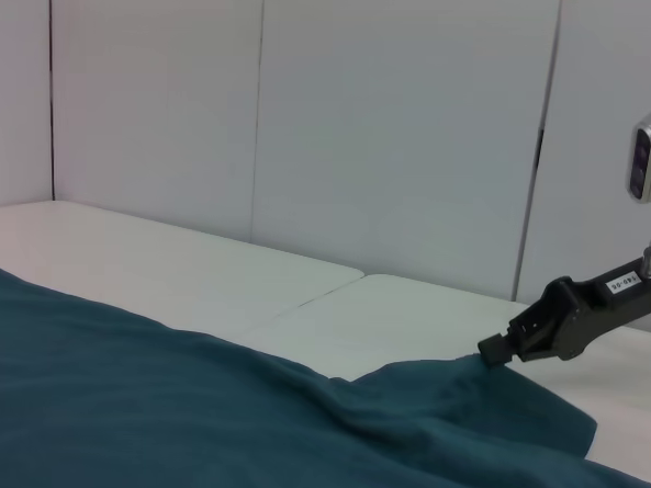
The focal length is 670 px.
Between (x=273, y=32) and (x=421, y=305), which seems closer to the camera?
(x=421, y=305)

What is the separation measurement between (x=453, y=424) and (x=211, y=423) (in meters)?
0.17

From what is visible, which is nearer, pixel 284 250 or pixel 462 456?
pixel 462 456

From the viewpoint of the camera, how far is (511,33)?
76.4cm

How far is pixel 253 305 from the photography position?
2.296 feet

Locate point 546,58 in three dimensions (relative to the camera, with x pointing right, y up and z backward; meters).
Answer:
(0.245, 0.207, -0.753)

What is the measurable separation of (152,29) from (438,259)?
0.53 metres

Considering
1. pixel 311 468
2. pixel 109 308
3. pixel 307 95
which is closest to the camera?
pixel 311 468

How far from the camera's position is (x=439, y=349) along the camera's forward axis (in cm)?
62.8

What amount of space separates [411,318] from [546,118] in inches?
10.92

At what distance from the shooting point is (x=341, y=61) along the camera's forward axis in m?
0.86

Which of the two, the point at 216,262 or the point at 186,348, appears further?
the point at 216,262

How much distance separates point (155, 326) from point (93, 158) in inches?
22.64

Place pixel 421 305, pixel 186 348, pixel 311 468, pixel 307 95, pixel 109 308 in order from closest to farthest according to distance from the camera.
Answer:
1. pixel 311 468
2. pixel 186 348
3. pixel 109 308
4. pixel 421 305
5. pixel 307 95

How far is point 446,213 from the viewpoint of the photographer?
2.738 ft

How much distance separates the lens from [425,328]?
0.68 meters

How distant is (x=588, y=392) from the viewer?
1.846 feet

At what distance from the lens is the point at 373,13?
833 mm

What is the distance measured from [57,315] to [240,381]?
22.0cm

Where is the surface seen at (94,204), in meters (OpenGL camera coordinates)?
(-0.375, 0.064, -1.094)

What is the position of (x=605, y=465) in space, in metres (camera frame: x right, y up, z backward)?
(0.186, -0.148, -0.447)

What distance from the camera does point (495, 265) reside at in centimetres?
81.8

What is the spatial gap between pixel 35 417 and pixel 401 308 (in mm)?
406
